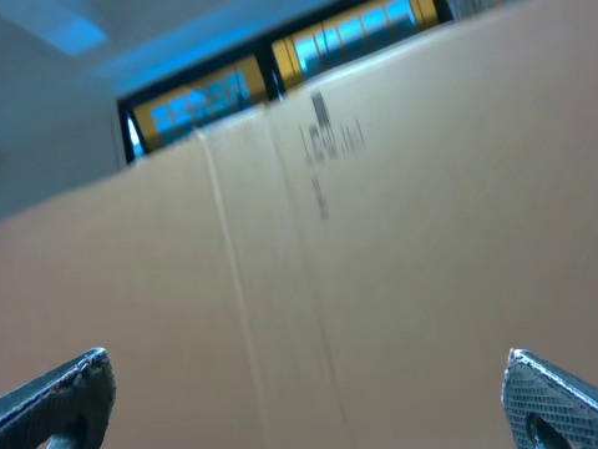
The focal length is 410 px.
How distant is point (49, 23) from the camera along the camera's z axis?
1.846 meters

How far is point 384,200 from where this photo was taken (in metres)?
0.670

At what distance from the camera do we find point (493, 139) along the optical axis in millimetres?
625

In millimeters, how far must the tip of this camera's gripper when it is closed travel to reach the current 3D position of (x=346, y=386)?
608

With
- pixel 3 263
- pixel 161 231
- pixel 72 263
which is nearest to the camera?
pixel 161 231

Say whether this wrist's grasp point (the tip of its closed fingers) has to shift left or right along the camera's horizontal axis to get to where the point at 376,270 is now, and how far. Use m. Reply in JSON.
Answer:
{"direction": "right", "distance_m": 0.126}

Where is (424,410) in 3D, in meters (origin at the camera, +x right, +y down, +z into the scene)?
(0.192, 0.285, 0.613)

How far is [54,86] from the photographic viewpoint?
2.183 metres

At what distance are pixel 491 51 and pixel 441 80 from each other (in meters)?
0.087

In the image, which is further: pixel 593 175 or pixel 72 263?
pixel 72 263

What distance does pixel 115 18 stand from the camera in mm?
1915

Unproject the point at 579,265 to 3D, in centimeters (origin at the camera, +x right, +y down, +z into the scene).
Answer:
(40.4, 5.8, 56.9)

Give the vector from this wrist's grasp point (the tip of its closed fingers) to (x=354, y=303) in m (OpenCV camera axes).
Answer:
(0.090, 0.096, 0.570)

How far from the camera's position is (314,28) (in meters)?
1.760

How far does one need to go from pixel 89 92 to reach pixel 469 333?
7.518 feet

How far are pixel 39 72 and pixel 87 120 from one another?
32.9 centimetres

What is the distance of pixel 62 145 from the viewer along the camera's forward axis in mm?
2338

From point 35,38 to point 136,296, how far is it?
202.2 cm

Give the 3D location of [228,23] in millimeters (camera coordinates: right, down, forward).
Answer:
(-327, -936, 1875)

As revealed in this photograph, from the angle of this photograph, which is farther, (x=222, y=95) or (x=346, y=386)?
(x=222, y=95)

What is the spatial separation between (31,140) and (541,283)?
273.8cm

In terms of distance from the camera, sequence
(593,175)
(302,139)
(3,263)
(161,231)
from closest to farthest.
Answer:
(593,175) → (302,139) → (161,231) → (3,263)

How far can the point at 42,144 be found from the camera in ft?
7.812

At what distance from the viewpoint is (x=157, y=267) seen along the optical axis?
79.7cm

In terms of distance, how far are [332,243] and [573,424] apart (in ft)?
2.032

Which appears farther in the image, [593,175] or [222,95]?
[222,95]

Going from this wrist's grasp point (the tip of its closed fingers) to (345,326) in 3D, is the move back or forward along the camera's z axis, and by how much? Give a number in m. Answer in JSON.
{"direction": "forward", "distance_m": 0.570}
